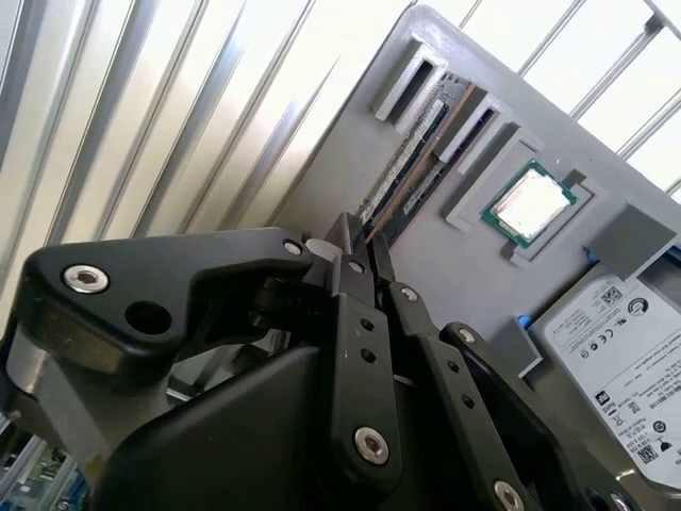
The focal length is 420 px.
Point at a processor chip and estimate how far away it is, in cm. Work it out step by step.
Location: (528, 204)
Edges: (503, 232), (554, 179)
Size in pixels = √((554 - 503)² + (232 - 179)²) = 74 px
Physical size ≈ 3.6 cm
Depth = focal length · physical size / size in pixels = 420 · 3.6 / 74 = 20.4 cm
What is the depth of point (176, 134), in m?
0.215
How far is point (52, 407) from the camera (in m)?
0.065
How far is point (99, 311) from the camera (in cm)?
6.1
